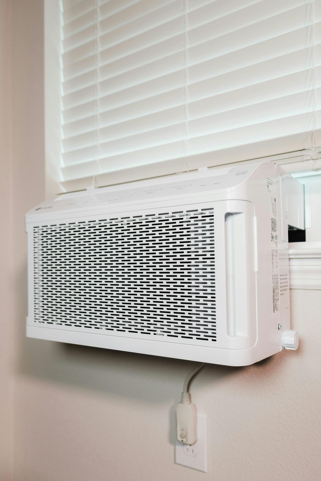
What's the as-the-crow-flies distance from the air conditioner front grille at (130, 275) to the white outlet cover plate at (195, 450)? [cm] Digits only.
40.7
Quick one: depth of the white outlet cover plate at (195, 450)? [cm] Digits only.
100.2
What's the distance from my viewpoint to the white air conditioner at (168, 265)? [cm] Digits only.
83.2
